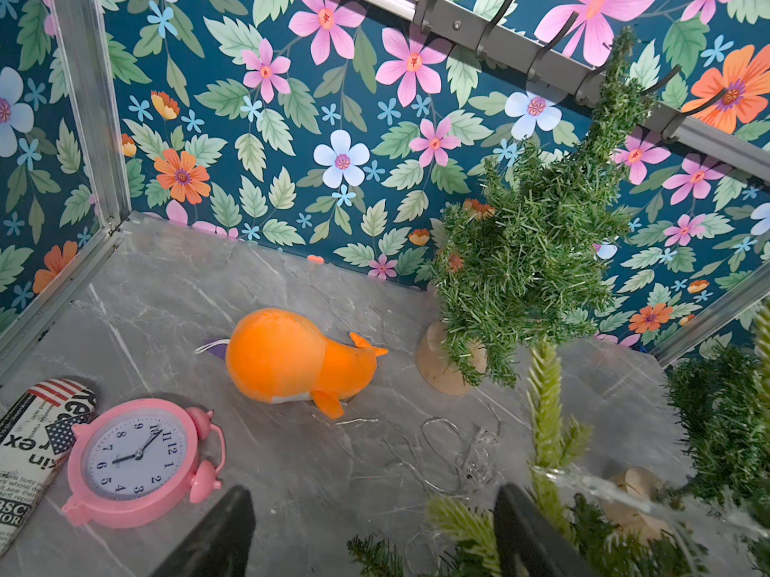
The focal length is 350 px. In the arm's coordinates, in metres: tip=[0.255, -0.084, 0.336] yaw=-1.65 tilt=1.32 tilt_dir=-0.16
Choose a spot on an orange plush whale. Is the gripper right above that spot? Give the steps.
Orange plush whale: pixel (285, 360)
Going straight down, the gripper lands: below the image
Gap right in the image ≈ -0.033 m
Gap up in the image ≈ 0.222 m
Image right, in the arm's axes = (cos(yaw), sin(yaw)) = (cos(-1.65), sin(-1.65)) = (-0.079, -0.997)
Image up, in the arm's axes = (-sin(yaw), cos(yaw)) = (0.997, -0.079)
Move = gap right · image right + gap up · image up = -0.033 · (-0.079, -0.997) + 0.222 · (0.997, -0.079) = (0.224, 0.015) m
Goal = tip + move = (0.255, -0.084) + (0.224, 0.015) = (0.479, -0.069) m
Distance to move = √(0.224² + 0.015²) = 0.225 m
Lined up (within 0.02 m)? 0.225 ≥ 0.02, so no
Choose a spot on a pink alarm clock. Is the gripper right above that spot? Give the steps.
Pink alarm clock: pixel (137, 459)
Going straight down, the gripper lands: below the image
Gap right in the image ≈ -0.145 m
Gap up in the image ≈ 0.121 m
Image right, in the arm's axes = (cos(yaw), sin(yaw)) = (cos(-1.65), sin(-1.65)) = (-0.079, -0.997)
Image up, in the arm's axes = (-sin(yaw), cos(yaw)) = (0.997, -0.079)
Move = gap right · image right + gap up · image up = -0.145 · (-0.079, -0.997) + 0.121 · (0.997, -0.079) = (0.132, 0.135) m
Goal = tip + move = (0.255, -0.084) + (0.132, 0.135) = (0.387, 0.051) m
Distance to move = √(0.132² + 0.135²) = 0.189 m
Lined up (within 0.02 m)? 0.189 ≥ 0.02, so no
